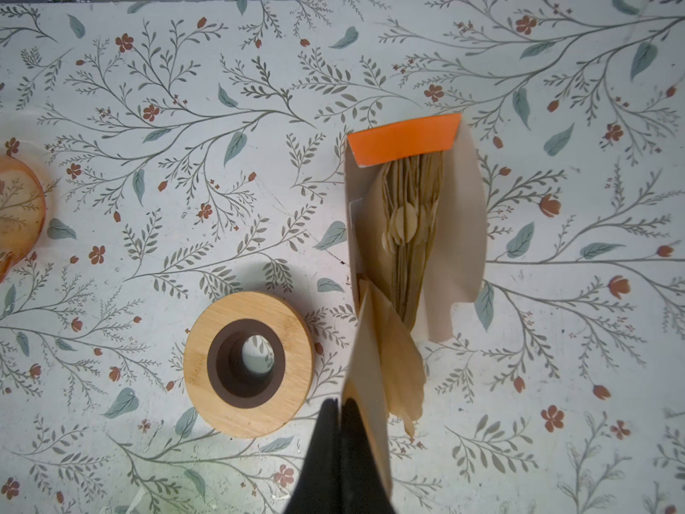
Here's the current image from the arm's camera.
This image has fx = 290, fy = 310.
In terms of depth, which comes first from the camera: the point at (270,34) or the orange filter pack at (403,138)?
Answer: Pretty sure it's the orange filter pack at (403,138).
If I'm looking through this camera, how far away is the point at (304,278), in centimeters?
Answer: It's about 24.2 centimeters away.
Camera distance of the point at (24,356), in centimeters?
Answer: The camera is 26.1 centimeters from the point at (24,356).
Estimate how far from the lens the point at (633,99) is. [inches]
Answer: That's 9.0 inches.
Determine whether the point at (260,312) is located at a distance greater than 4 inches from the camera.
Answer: Yes
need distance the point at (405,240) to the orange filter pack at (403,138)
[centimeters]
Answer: They're about 4.4 centimeters apart.
